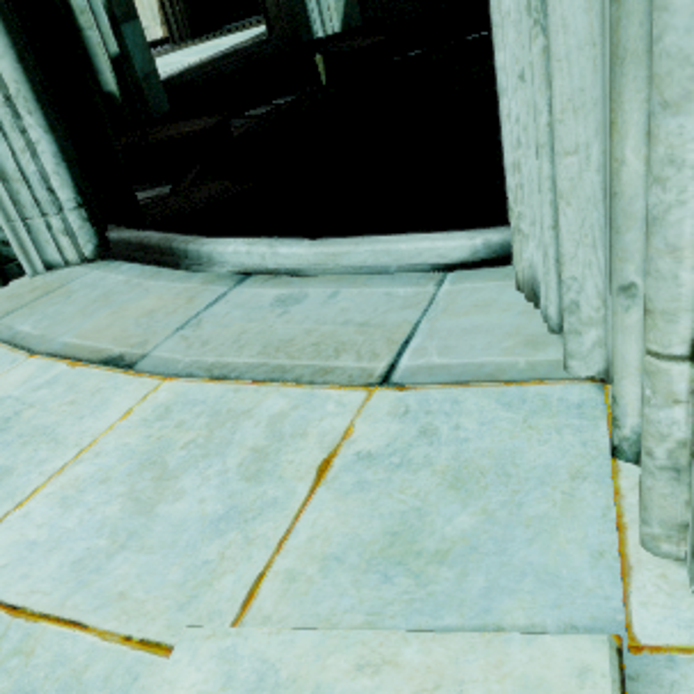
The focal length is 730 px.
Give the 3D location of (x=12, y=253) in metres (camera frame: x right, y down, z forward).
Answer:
(-1.57, -0.40, 3.63)

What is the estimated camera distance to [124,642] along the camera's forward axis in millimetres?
1404

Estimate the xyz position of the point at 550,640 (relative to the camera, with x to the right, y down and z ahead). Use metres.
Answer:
(0.33, 0.47, 1.10)

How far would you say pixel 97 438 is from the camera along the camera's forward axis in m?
2.15

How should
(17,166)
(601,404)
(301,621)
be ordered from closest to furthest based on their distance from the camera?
(301,621)
(601,404)
(17,166)

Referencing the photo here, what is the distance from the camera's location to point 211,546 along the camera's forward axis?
5.27ft

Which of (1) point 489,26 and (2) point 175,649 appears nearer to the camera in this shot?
(2) point 175,649

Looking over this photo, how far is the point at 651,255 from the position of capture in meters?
1.05

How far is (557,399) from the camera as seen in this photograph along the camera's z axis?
1.80 m

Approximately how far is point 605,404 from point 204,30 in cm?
1150

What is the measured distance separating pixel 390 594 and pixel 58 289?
2.55m

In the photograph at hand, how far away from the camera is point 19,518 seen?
1877mm

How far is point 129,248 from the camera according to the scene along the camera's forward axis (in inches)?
142

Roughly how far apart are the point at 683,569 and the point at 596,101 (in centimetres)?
93

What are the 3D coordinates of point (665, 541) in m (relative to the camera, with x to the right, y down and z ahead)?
(0.57, 0.35, 1.26)

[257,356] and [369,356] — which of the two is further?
[257,356]

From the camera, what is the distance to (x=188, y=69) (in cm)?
838

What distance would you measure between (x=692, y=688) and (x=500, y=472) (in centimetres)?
64

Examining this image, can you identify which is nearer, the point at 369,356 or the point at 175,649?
the point at 175,649

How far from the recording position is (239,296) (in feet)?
9.34

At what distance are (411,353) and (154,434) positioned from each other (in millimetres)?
776

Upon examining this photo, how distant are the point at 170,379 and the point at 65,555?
31.0 inches

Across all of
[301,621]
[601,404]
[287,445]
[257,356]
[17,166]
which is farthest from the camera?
[17,166]
